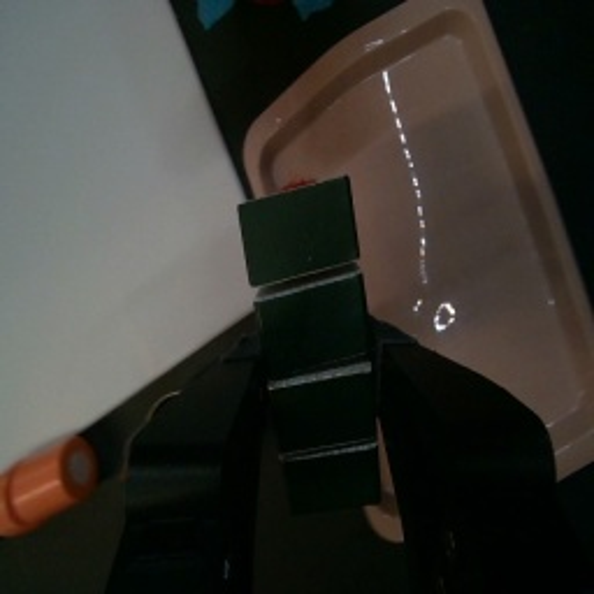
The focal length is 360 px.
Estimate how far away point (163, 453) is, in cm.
7.2
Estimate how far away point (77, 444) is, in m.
0.264
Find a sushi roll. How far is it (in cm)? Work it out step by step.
Pixel: (305, 326)
Opposite edges: (262, 355), (372, 338)
Apparent span = sqrt((372 - 262)**2 + (355 - 338)**2) = 111 px
True span ~ 3.4 cm
Distance = focal length * true span / apparent span = 360 * 3.4 / 111 = 11.0 cm
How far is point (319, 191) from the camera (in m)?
0.106
